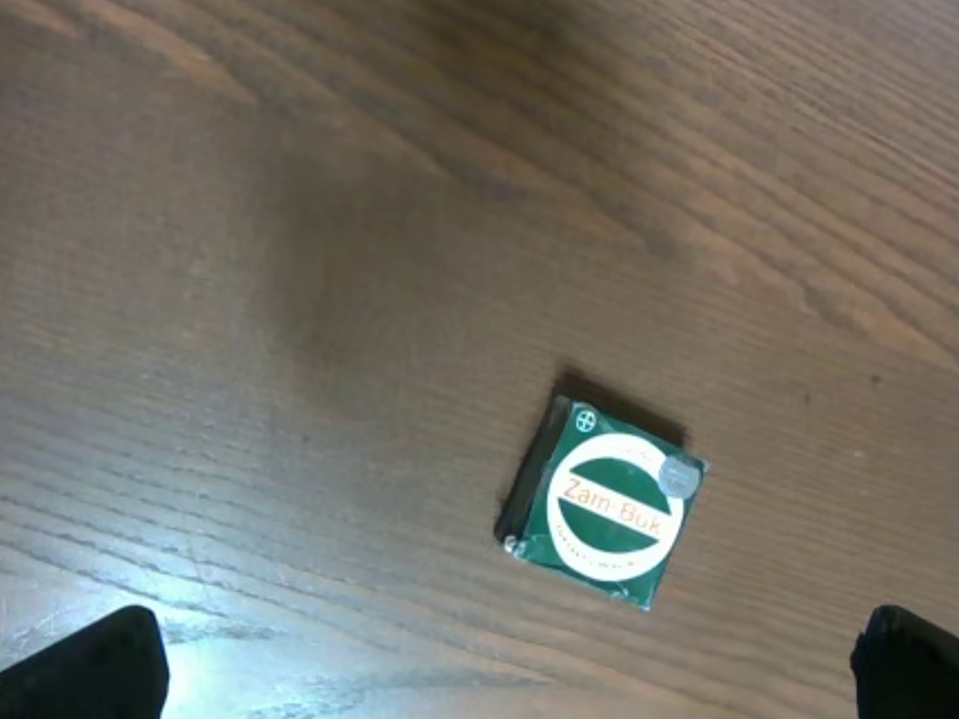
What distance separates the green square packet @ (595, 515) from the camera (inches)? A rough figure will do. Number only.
11
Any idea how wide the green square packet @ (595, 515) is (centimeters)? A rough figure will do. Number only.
7
